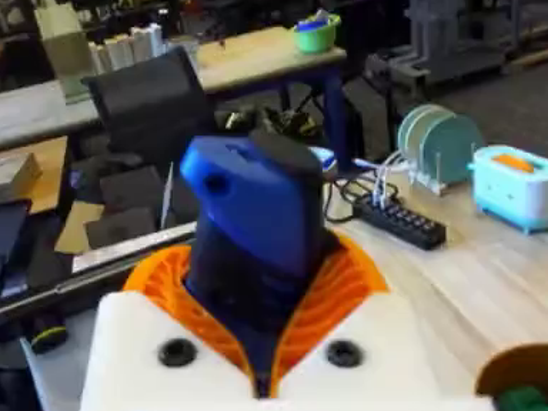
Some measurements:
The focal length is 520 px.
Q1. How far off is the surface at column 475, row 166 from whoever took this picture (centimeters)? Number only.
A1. 82.7

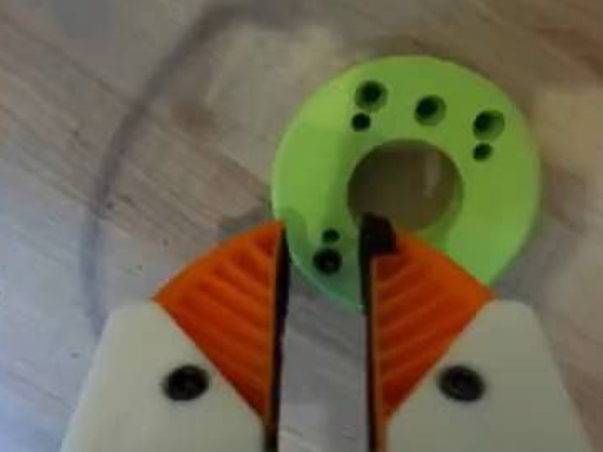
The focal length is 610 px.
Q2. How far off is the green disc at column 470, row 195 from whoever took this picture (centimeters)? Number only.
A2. 21.4

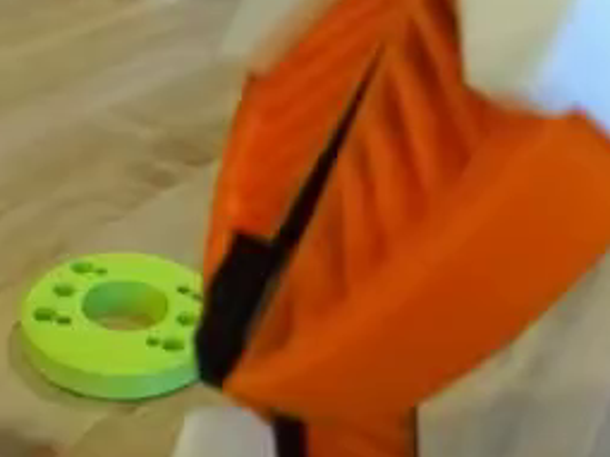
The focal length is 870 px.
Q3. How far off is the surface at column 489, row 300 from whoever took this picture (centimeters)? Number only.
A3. 13.1

